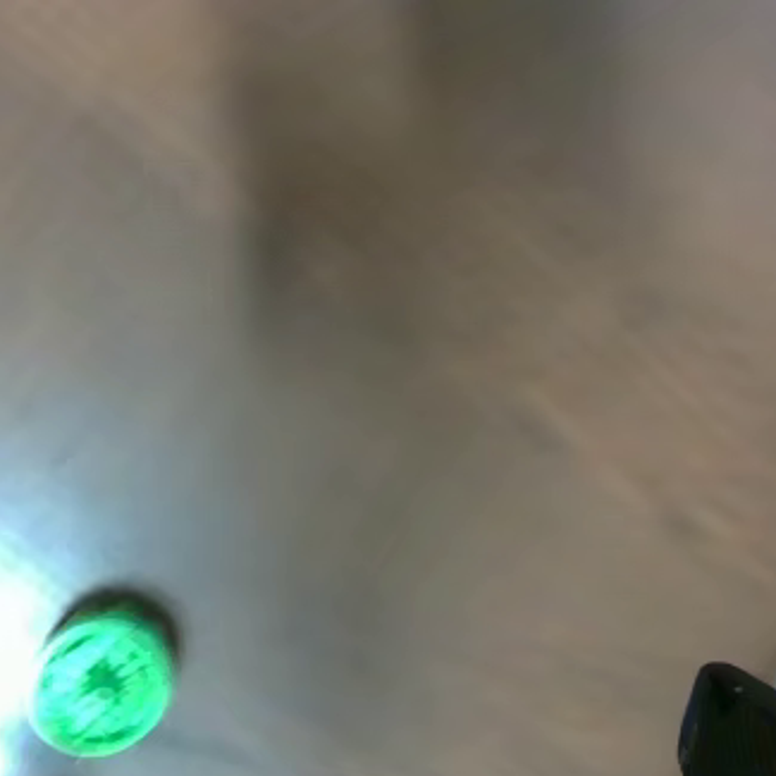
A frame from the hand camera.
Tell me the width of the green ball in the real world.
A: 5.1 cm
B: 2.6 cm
A: 5.1 cm

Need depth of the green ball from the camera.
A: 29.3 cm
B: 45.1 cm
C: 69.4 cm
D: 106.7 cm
A: 29.3 cm

